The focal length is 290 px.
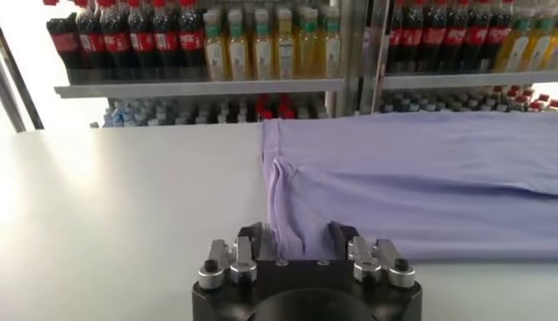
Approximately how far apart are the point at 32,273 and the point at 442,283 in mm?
301

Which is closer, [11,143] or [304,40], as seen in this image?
[11,143]

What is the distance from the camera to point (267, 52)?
886 millimetres

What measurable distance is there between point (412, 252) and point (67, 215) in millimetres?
311

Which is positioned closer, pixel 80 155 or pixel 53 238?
pixel 53 238

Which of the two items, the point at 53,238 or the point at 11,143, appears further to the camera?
the point at 11,143

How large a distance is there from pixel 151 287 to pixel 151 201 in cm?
10.1

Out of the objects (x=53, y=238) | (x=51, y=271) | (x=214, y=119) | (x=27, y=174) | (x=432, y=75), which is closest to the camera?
(x=51, y=271)

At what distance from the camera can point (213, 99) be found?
1172 millimetres

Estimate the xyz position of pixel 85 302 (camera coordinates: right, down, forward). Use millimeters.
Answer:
(-129, 91, 190)

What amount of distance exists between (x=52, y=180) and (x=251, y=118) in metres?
0.80

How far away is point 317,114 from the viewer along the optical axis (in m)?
1.07

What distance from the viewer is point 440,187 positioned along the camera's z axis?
34.1cm

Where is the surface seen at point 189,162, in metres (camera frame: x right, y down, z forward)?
(-0.105, -0.003, 0.338)

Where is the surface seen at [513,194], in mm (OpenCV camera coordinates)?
(271, 34, 328)

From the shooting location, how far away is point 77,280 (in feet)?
0.67

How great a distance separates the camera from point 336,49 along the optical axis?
892 mm

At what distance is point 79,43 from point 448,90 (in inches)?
54.37

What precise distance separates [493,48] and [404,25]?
1.061 feet

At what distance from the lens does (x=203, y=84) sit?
0.89 m

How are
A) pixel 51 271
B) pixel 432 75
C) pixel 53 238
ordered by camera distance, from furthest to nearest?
1. pixel 432 75
2. pixel 53 238
3. pixel 51 271

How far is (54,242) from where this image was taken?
0.768 feet

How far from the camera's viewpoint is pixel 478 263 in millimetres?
219
